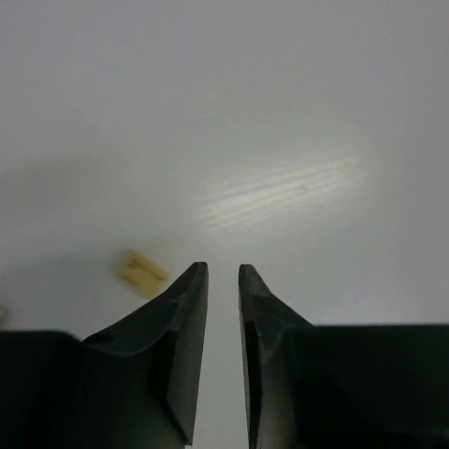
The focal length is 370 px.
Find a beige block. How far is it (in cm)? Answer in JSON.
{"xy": [142, 271], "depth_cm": 25.7}
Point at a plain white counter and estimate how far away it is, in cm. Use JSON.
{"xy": [327, 131], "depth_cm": 29.0}
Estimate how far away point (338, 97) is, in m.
0.290
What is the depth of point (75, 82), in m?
0.251
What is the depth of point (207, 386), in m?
0.285
